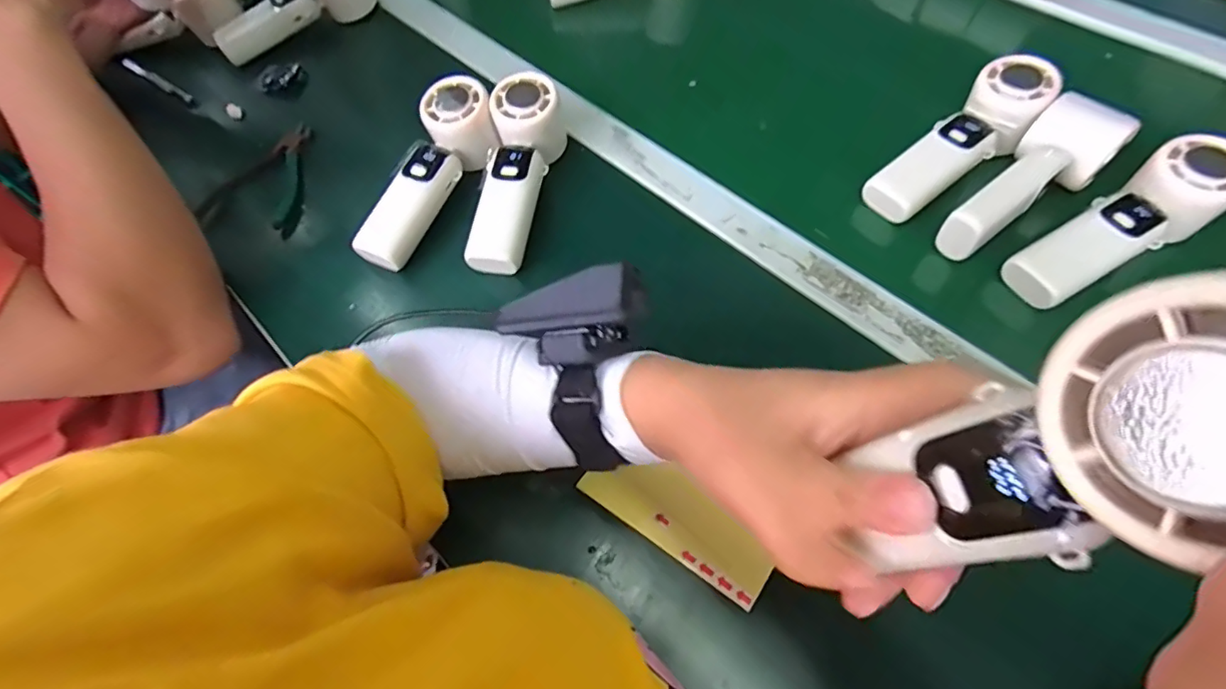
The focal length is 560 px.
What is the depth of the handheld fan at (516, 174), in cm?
46.3
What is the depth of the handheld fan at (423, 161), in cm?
45.8
